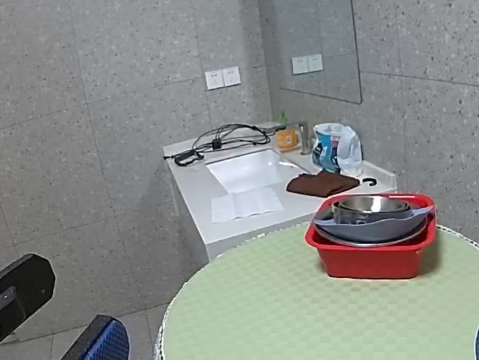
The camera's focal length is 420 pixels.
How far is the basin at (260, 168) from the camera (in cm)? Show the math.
Real size ~ 30.0 cm
Edge pixels: (215, 177), (289, 163)
Size in the image = sqrt((289 - 215)**2 + (177 - 163)**2) = 75 px
Depth = focal length * real size / size in the image = 420 * 30.0 / 75 = 168.0 cm
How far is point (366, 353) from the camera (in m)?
0.534
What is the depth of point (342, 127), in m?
1.387
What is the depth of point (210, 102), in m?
2.014
